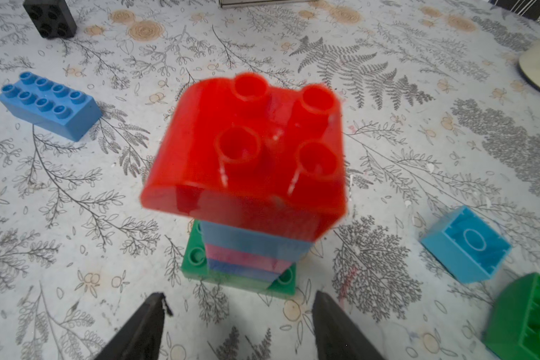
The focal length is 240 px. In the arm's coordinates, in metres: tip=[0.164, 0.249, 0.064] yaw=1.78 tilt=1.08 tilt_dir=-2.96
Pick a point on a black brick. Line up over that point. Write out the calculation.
Black brick: at (51, 16)
Where the gripper would land: (233, 319)
Offset right in the image ≈ -0.191 m
Offset up in the image ≈ 0.241 m
Image right, in the arm's axes = (cos(yaw), sin(yaw)) = (cos(1.78), sin(1.78)) = (-0.208, 0.978)
Image up, in the arm's axes = (-sin(yaw), cos(yaw)) = (-0.978, -0.208)
Move = offset right × image right + offset up × image up = -0.191 × (-0.208, 0.978) + 0.241 × (-0.978, -0.208) = (-0.196, -0.237) m
Goal = tip + move = (0.164, 0.249) + (-0.196, -0.237) = (-0.032, 0.012) m
Length of the move = √((-0.196)² + (-0.237)²) = 0.308 m
Lined up to begin with (within 0.02 m)? 0.308 ≥ 0.02, so no
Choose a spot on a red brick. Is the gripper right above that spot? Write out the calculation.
Red brick: at (247, 149)
Where the gripper would land: (233, 319)
Offset right in the image ≈ -0.003 m
Offset up in the image ≈ 0.020 m
Image right, in the arm's axes = (cos(yaw), sin(yaw)) = (cos(1.78), sin(1.78)) = (-0.208, 0.978)
Image up, in the arm's axes = (-sin(yaw), cos(yaw)) = (-0.978, -0.208)
Move = offset right × image right + offset up × image up = -0.003 × (-0.208, 0.978) + 0.020 × (-0.978, -0.208) = (-0.019, -0.007) m
Goal = tip + move = (0.164, 0.249) + (-0.019, -0.007) = (0.145, 0.242) m
Length of the move = √((-0.019)² + (-0.007)²) = 0.02025 m
Lined up (within 0.02 m)? 0.02025 ≥ 0.02, so no
